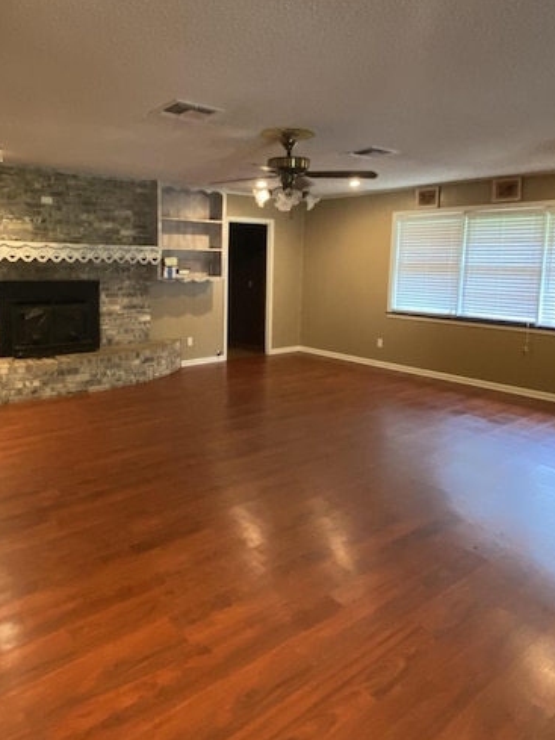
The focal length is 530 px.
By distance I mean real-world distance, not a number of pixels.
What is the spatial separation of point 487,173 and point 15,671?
243 inches

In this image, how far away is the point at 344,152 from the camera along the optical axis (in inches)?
186

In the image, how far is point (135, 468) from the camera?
152 inches

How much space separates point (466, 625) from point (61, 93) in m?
3.49

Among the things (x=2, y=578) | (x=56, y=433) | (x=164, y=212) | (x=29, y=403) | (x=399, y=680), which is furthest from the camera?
(x=164, y=212)

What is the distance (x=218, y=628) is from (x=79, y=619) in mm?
600

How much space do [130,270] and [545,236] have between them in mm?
4861

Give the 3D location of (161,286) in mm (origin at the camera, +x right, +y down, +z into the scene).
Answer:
(-1620, -1168, 6948)

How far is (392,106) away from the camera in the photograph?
333 cm

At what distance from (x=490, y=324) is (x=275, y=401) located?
2885 millimetres

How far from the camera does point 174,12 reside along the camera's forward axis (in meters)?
1.95

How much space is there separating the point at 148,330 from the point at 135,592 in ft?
15.4

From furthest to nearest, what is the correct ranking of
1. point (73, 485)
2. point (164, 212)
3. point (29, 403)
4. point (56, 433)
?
1. point (164, 212)
2. point (29, 403)
3. point (56, 433)
4. point (73, 485)

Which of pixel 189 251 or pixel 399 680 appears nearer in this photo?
pixel 399 680

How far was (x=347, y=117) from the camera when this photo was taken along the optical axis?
11.6ft

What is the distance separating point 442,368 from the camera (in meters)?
7.16

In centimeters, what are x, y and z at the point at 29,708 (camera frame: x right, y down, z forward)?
(-87, 115, 184)

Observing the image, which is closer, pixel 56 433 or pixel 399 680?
pixel 399 680

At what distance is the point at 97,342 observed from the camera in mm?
6259

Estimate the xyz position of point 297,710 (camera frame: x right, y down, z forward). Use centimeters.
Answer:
(5, 116, 195)

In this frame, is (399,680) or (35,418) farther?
(35,418)

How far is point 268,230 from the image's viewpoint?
25.9 feet

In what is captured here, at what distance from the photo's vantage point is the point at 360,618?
2442mm
